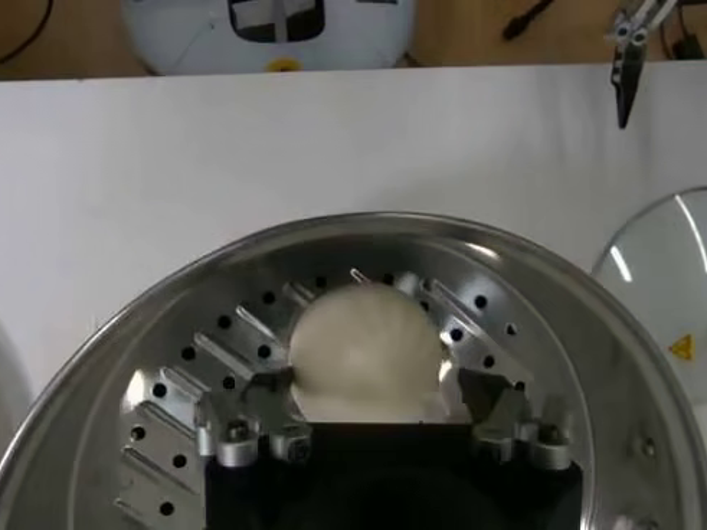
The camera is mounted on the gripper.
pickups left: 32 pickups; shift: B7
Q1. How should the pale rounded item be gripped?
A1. Gently, without squeezing hard

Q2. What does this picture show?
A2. It shows a gripper at a pale, bun-like item in a shiny metal pan with holes in its bottom, on a white surface.

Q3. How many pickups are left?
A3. 32 pickups

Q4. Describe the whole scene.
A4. A dark gripper reaches over a round metal pan with a perforated bottom, where a pale, rounded item that looks like a bun sits. The pan is on a white surface, with part of a clear lid-like object bearing a yellow triangle at the right. Beyond the far edge are a pale device, some cables and part of another mechanical gripper over a brown surface.

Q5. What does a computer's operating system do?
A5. It manages the hardware and lets other programs run.

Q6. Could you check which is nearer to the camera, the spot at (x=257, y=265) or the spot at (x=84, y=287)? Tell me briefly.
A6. The spot at (x=257, y=265) is nearer the lens.

